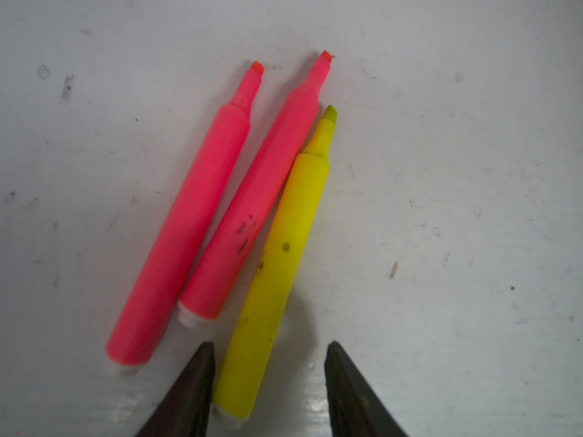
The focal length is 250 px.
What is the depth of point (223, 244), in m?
0.090
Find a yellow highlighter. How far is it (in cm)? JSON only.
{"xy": [238, 384], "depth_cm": 8.3}
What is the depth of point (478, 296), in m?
0.120
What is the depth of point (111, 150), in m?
0.099
